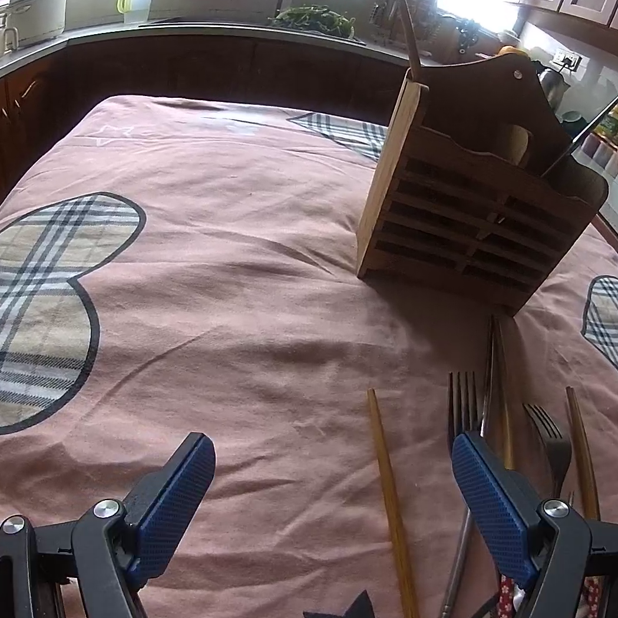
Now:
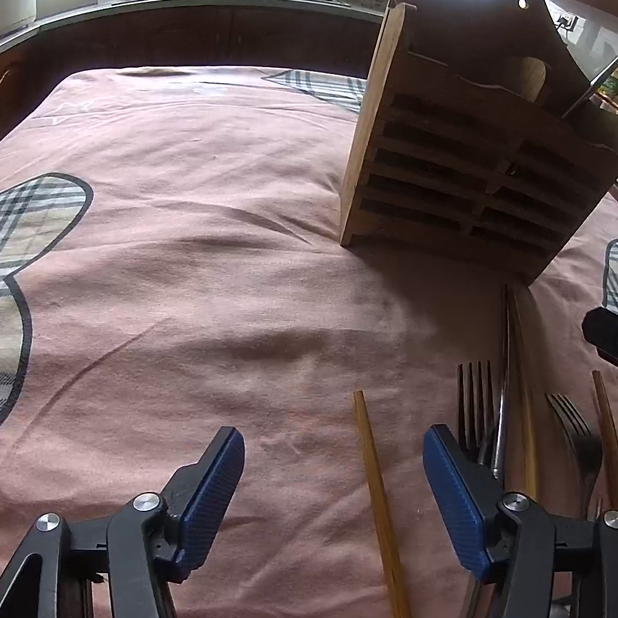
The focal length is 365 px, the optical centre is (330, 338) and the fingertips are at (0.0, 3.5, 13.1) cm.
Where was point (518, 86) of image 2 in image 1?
[506, 149]
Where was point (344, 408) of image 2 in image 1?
[359, 403]
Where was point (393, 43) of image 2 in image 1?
[408, 118]
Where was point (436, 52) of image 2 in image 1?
[443, 118]
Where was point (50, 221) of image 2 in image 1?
[108, 235]
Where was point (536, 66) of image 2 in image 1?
[521, 134]
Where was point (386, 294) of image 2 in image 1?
[392, 318]
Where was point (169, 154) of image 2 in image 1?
[211, 187]
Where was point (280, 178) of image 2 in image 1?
[307, 217]
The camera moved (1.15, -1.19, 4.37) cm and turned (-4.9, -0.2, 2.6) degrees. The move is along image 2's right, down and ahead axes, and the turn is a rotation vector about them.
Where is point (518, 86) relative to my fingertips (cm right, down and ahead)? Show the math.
Same point in image 1: (506, 149)
Lens distortion: too large to triangulate
Depth by eye ≈ 13.2 cm
Right of the camera ≈ 9.5 cm
Down from the camera ≈ -12.7 cm
Offset = (right, down, depth) − fingertips = (9.5, -12.7, 13.2) − (0.0, 3.5, 13.1) = (9.5, -16.2, 0.1) cm
Between the fingers? no
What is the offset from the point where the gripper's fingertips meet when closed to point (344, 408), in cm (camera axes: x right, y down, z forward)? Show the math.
Same point in image 1: (359, 403)
Lens distortion: small
Corrected for the turn = (359, 403) rotated by (4.9, 0.2, -2.6) degrees = (362, 370)
Shift in y = 370 − 408 = -38 px
Pixels from centre = 370 − 338 = 32 px
Depth = (focal length × move down − pixels from centre × move ahead) / shift = (365 × (-1.19) − 32 × 4.37) / (-38) = (-434.35 − 139.84) / (-38) = -574.19 / (-38) = 15.1 cm
Right of the camera = (x − centre x) × depth / focal length = (344 − 330) × 15.1 / 365 = 0.6 cm
Down from the camera = (y − centre y) × depth / focal length = (408 − 338) × 15.1 / 365 = 2.9 cm
Offset = (right, down, depth) − fingertips = (0.6, 2.9, 15.1) − (0.0, 3.5, 13.1) = (0.6, -0.6, 2.0) cm
Between the fingers? no
